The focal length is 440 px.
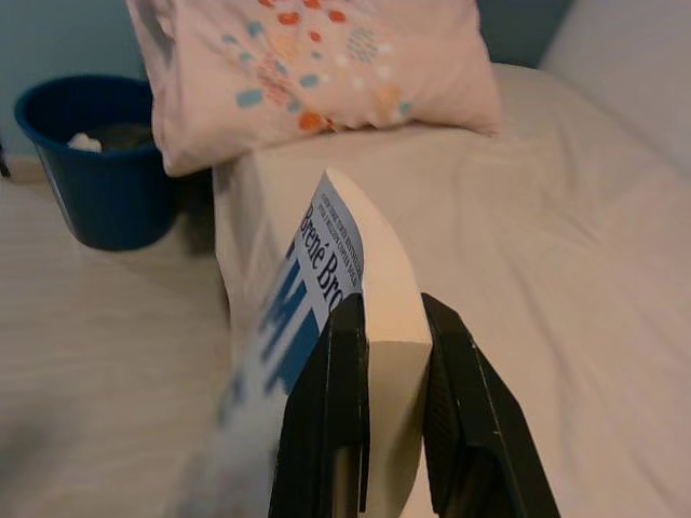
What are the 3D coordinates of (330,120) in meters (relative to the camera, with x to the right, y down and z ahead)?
(-0.026, -0.206, 0.670)

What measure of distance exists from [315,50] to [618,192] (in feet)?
1.897

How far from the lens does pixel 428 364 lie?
0.266 ft

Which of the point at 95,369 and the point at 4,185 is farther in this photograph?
the point at 4,185

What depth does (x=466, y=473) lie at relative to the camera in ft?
0.223

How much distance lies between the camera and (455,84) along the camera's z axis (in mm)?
758

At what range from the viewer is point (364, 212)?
139 mm

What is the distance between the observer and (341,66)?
658mm

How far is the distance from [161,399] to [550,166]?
824 millimetres

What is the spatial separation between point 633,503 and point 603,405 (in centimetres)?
9.4

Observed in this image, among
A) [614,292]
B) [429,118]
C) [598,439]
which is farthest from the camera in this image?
[429,118]

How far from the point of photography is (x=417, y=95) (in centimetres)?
72.6

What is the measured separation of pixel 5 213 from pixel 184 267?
416mm

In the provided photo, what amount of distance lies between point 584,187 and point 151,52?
2.542ft

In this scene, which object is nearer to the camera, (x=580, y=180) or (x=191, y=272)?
(x=580, y=180)

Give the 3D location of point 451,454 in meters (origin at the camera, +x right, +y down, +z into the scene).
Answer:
(0.016, 0.031, 0.068)

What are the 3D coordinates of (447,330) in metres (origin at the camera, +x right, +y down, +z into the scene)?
(0.019, 0.014, 0.083)

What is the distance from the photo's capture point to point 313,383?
73 mm

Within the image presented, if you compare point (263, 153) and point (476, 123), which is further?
point (476, 123)

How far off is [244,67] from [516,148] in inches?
20.39

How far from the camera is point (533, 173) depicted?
771 millimetres

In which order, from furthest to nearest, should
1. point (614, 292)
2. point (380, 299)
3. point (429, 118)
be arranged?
point (429, 118)
point (614, 292)
point (380, 299)

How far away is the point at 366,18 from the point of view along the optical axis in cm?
69.8
